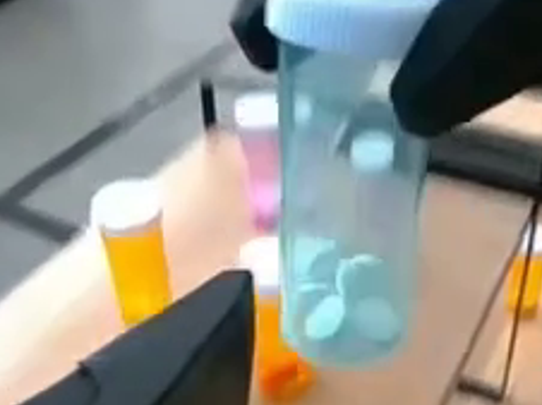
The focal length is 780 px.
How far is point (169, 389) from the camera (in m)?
0.070
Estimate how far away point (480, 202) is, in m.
0.408
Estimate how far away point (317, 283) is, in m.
0.122
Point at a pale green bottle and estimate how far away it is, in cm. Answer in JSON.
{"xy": [351, 197], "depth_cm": 11.5}
